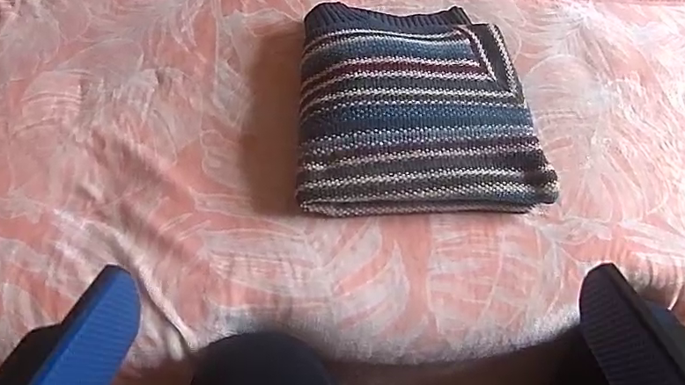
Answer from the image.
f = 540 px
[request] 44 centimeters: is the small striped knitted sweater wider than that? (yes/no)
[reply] no
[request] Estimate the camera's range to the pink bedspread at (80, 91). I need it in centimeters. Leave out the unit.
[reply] 61.9
